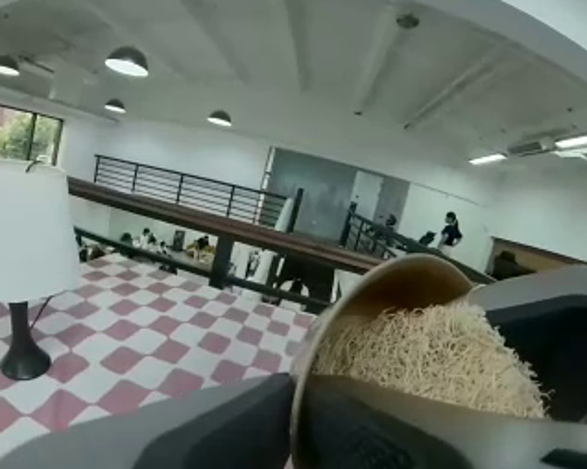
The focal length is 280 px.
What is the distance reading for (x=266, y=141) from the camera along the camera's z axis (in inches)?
243.07

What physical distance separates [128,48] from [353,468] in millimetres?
3651

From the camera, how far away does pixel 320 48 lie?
393.1cm

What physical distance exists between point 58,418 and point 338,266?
36.28 inches

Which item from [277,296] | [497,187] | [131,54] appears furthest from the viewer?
[497,187]

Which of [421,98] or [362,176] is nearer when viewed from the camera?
[421,98]

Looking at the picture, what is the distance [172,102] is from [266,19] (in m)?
3.56

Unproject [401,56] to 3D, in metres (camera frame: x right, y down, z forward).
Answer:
(1.567, -2.575, 3.501)

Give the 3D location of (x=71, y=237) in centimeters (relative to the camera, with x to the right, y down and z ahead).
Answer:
(-35.9, 0.4, 37.9)

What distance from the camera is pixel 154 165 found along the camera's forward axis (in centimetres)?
633.6

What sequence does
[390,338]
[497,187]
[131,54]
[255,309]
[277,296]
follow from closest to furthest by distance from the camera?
[390,338]
[255,309]
[277,296]
[131,54]
[497,187]

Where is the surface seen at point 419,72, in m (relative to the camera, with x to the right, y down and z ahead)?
(1.958, -2.496, 3.763)

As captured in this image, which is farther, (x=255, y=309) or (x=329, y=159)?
(x=329, y=159)

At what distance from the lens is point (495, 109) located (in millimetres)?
3862

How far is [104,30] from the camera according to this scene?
340.5 cm

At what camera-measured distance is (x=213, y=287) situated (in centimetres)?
98.4

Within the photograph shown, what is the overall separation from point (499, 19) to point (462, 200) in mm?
6125

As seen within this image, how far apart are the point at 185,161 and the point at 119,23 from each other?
341.9 cm

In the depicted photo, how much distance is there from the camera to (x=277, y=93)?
5.92 meters

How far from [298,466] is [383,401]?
0.05 meters

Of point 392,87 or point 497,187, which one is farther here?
point 497,187

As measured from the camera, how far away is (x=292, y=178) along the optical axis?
638.7 cm

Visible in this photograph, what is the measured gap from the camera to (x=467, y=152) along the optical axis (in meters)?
5.96
